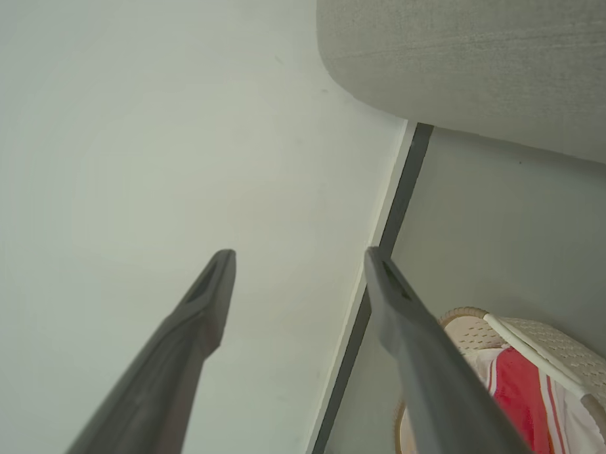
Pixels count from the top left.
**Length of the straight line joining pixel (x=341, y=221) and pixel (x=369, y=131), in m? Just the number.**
0.189

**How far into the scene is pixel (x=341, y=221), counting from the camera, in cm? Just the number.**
67.6

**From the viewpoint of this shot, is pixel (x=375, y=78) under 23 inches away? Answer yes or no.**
Yes.

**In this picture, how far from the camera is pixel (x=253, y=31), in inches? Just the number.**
19.5

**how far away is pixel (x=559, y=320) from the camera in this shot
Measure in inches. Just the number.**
16.7

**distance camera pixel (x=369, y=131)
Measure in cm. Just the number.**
61.3

